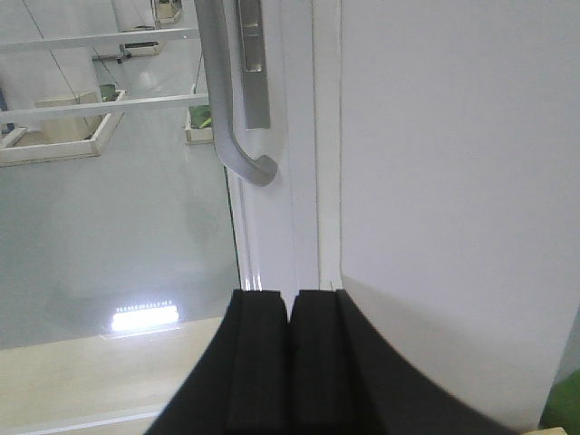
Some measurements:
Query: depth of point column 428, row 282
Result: roughly 66.3cm
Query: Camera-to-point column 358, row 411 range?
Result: roughly 7.6cm
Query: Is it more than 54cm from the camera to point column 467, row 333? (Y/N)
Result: Y
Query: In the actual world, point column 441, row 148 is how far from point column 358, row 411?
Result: roughly 52.9cm
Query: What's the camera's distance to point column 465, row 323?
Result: roughly 71.4cm
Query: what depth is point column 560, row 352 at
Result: roughly 77.8cm
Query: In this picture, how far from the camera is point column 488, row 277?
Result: roughly 67.7cm
